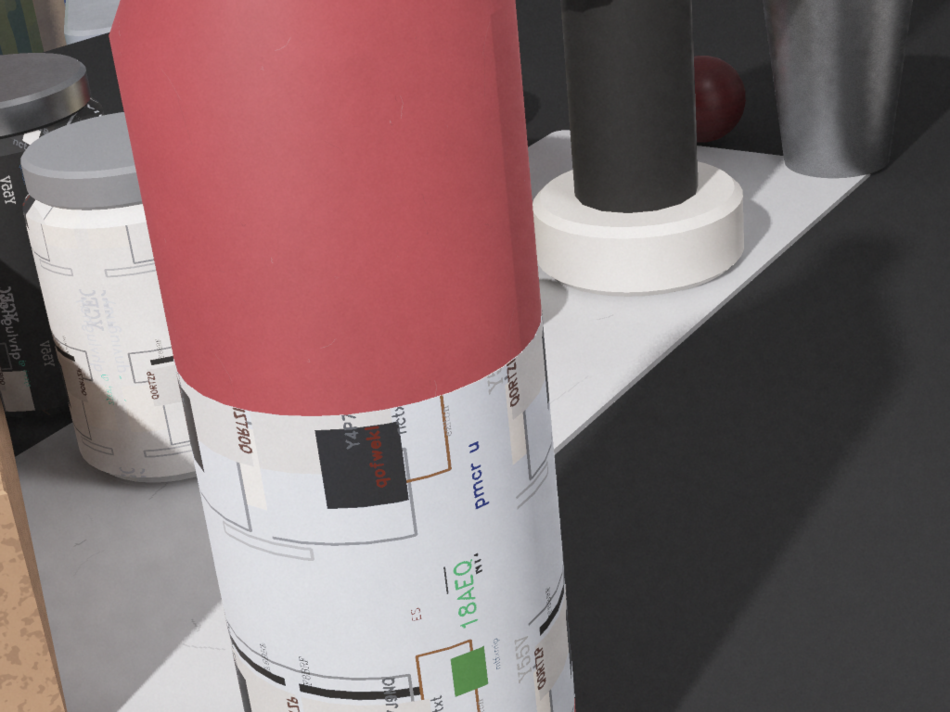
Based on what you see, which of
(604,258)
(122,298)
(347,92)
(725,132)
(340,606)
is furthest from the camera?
(725,132)

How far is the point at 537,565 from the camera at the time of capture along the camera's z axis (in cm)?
38.4

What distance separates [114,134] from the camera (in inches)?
23.97

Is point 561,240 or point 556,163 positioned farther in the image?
point 556,163

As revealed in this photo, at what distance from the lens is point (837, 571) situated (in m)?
0.538

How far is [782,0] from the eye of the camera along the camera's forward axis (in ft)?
2.686

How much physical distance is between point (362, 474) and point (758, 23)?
87.7 cm

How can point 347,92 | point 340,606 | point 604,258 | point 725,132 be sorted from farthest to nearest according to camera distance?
point 725,132 > point 604,258 > point 340,606 > point 347,92

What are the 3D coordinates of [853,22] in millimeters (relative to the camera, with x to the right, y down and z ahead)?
(192, -169, 807)

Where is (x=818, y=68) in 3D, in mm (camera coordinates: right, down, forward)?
(178, -149, 825)

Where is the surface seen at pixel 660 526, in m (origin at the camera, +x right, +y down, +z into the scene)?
(0.067, 0.061, 0.574)

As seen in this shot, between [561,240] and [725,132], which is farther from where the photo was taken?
[725,132]

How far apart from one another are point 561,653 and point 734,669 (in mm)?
110

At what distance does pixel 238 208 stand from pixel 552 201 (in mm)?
455

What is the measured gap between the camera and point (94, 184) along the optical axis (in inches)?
22.54

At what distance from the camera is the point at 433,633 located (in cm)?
36.9

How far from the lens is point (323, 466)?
1.140ft

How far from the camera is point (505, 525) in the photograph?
36.9cm

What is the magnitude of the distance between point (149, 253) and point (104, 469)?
9.9 cm

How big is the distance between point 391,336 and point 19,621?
0.618 feet

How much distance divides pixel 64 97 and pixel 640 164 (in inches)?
10.18

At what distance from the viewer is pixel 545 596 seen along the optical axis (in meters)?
0.390

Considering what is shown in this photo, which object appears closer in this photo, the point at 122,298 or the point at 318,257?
the point at 318,257
